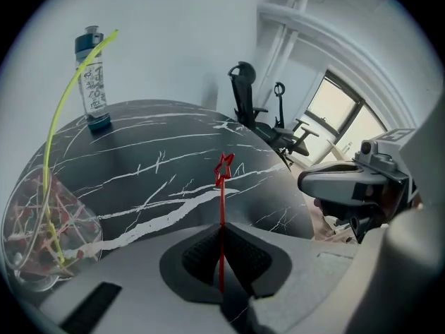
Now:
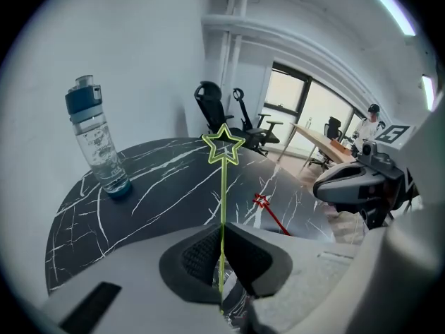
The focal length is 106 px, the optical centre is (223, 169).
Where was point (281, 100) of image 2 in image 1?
[325, 114]
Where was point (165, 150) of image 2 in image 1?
[161, 107]
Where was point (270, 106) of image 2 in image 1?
[312, 115]
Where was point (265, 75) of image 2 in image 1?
[315, 81]
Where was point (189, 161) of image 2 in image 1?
[172, 120]
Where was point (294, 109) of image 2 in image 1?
[336, 129]
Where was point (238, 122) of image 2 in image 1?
[270, 119]
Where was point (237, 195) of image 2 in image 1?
[185, 167]
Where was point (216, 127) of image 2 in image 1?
[243, 115]
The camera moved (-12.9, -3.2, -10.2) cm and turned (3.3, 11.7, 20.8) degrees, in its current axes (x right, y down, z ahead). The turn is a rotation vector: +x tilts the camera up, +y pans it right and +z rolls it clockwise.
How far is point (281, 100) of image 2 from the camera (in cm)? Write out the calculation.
In image 1: (325, 114)
Lens distortion: too large to triangulate
Depth: about 190.4 cm
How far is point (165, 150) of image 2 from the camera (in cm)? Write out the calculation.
In image 1: (161, 107)
Lens distortion: too large to triangulate
Depth: about 38.7 cm
